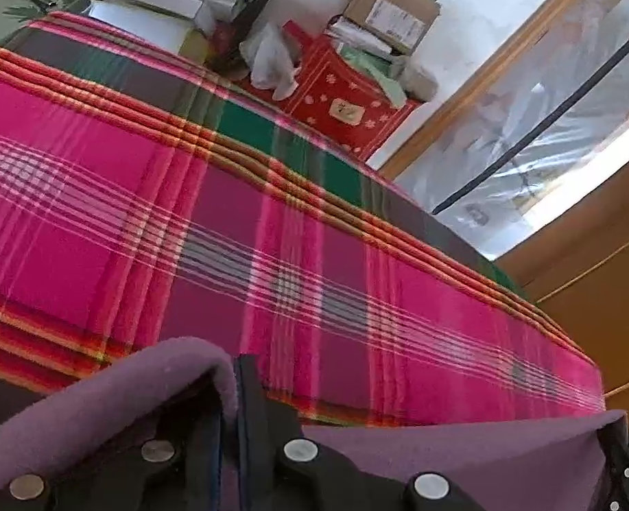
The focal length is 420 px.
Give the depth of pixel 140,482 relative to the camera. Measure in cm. Maybe 6.4cm.
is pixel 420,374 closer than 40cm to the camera yes
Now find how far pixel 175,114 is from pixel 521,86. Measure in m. About 1.457m apart.
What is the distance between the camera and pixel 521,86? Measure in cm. The camera is 130.0cm from pixel 521,86.
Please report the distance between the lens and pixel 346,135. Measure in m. Looks like 0.966m.
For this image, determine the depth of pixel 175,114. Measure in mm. That's 229mm.
